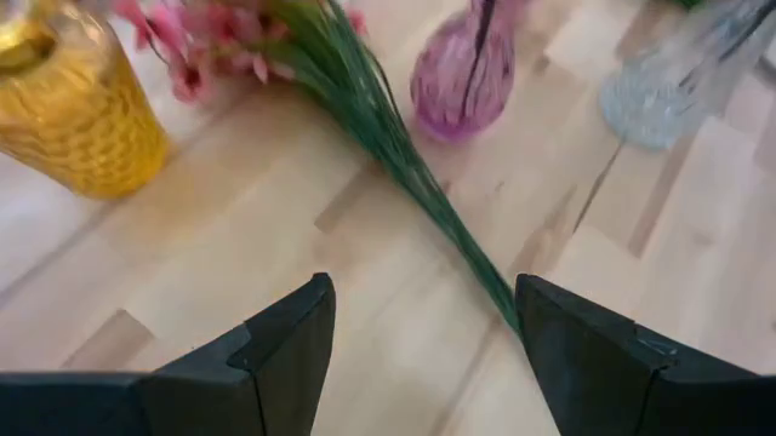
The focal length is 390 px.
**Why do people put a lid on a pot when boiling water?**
A lid keeps the heat in, so the water boils faster.

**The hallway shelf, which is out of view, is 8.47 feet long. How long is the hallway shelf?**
The hallway shelf is 8.47 feet long.

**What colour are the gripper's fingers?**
The gripper's fingers are black.

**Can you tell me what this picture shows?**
A dark two-fingered gripper is held over a wooden surface where a bunch of flowers with long stems lies near some coloured glass vessels.

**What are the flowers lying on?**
The flowers are lying on a wooden surface.

**What's the distance between the gripper's fingertips and the green stems seen at (x=417, y=182)? Reply in plain English.**
Around 12.6 cm to the green stems seen at (x=417, y=182).

